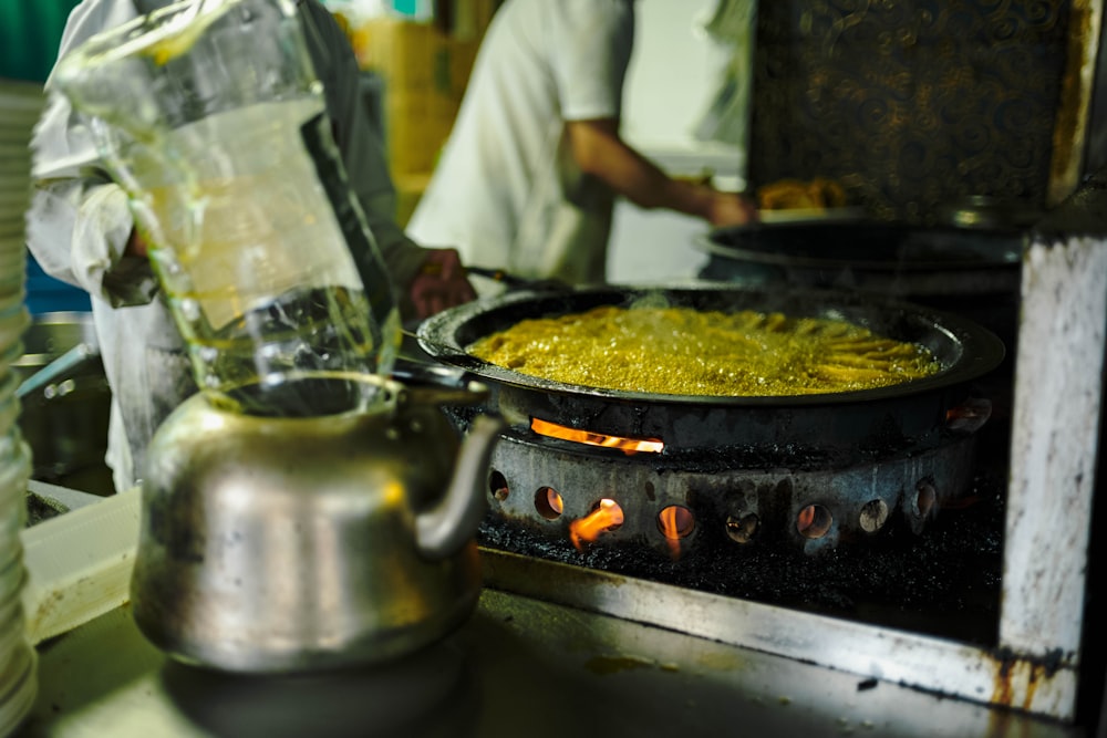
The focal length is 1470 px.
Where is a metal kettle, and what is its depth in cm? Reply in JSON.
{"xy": [310, 532], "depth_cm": 101.0}
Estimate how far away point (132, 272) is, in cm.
156.9
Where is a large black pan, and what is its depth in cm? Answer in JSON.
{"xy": [728, 413], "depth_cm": 122.8}
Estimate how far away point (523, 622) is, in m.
1.201
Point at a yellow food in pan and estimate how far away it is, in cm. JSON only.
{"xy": [704, 352], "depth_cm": 150.6}
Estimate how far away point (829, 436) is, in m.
1.237
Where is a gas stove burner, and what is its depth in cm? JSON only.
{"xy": [730, 440], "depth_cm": 123.8}
